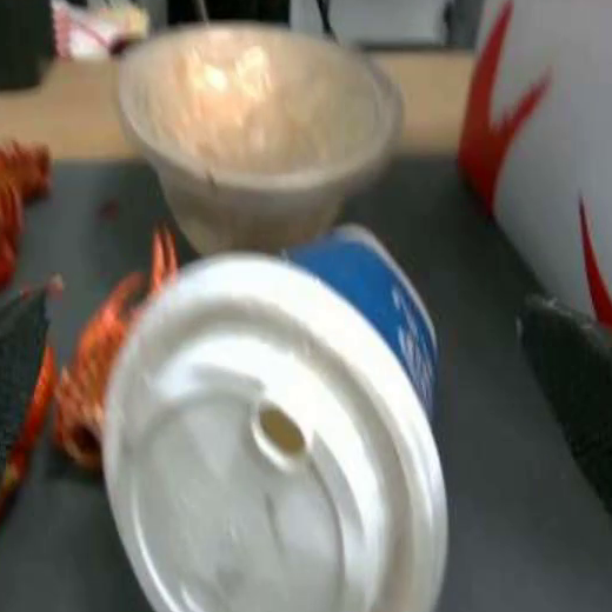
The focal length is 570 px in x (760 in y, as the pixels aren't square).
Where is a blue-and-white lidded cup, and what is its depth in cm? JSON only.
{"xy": [279, 452], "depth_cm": 12.5}
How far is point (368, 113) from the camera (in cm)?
30.8
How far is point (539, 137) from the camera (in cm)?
26.9
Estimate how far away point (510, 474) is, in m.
0.215
